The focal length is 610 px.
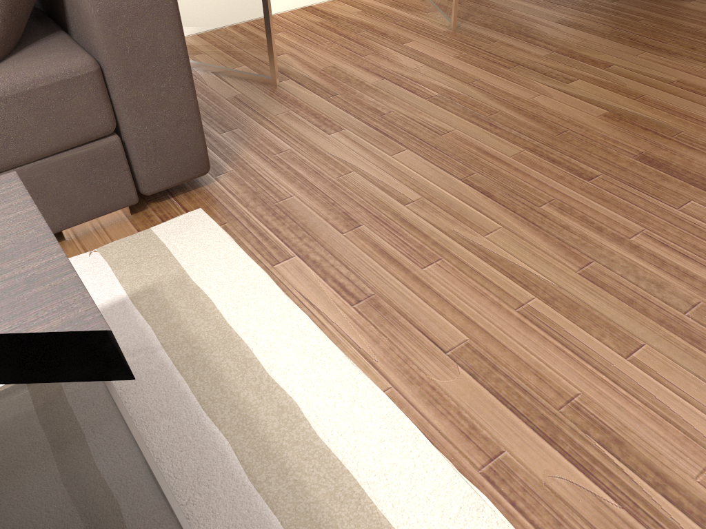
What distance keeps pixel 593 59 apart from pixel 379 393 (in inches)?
90.5

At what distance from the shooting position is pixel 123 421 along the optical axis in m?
1.10

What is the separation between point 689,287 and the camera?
172 cm

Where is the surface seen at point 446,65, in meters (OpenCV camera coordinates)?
(0.45, -0.97, 2.97)

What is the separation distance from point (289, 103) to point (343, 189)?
740mm

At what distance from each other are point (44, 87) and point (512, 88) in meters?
1.93

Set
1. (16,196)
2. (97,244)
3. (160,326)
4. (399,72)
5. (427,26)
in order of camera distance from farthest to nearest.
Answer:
1. (427,26)
2. (399,72)
3. (97,244)
4. (160,326)
5. (16,196)

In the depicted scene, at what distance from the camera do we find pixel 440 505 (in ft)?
4.05

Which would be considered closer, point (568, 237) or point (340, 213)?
point (568, 237)

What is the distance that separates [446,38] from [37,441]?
2847mm

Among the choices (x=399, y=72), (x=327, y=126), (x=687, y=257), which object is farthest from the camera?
(x=399, y=72)

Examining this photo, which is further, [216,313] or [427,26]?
[427,26]

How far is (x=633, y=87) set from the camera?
2.73 m

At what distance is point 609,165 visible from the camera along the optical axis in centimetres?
223

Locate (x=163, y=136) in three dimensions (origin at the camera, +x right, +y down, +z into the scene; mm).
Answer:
(-605, -409, 1956)

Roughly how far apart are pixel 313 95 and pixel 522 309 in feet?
5.05

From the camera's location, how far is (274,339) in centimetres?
160

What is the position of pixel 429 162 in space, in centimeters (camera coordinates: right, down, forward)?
(28, -38, 228)

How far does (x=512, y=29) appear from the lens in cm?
332

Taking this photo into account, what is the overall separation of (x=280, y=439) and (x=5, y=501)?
1.81ft

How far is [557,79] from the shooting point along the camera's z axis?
2815 mm

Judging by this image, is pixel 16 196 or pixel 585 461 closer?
pixel 16 196

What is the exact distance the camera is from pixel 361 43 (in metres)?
3.22
